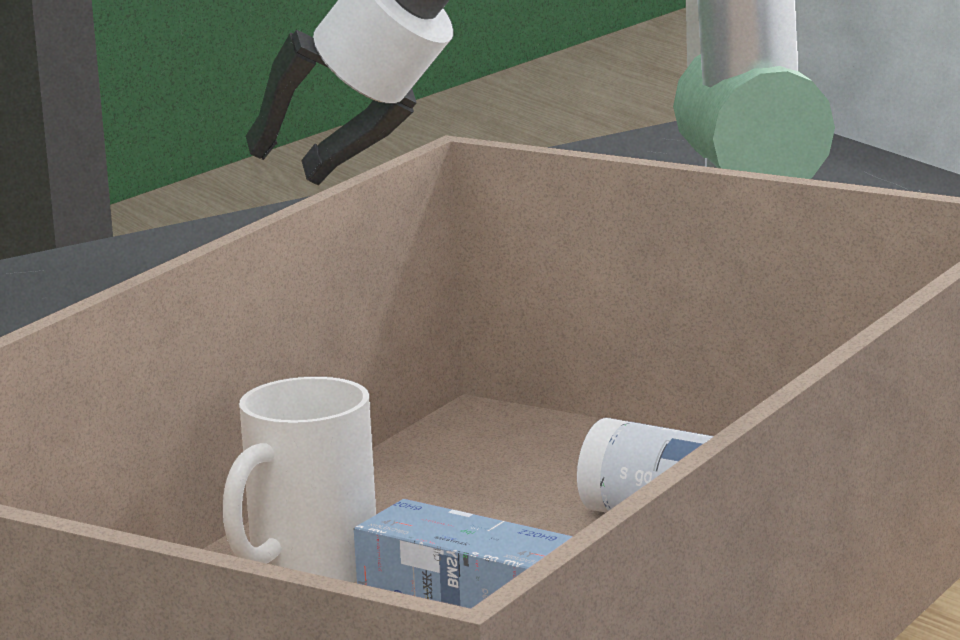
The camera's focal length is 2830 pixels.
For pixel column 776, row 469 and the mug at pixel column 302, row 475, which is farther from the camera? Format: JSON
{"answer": "mug at pixel column 302, row 475"}
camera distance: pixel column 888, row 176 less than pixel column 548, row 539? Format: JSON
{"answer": false}
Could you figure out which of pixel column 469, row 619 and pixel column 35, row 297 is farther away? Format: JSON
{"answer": "pixel column 35, row 297"}
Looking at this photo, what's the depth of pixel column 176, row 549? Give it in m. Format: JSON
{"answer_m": 1.16}
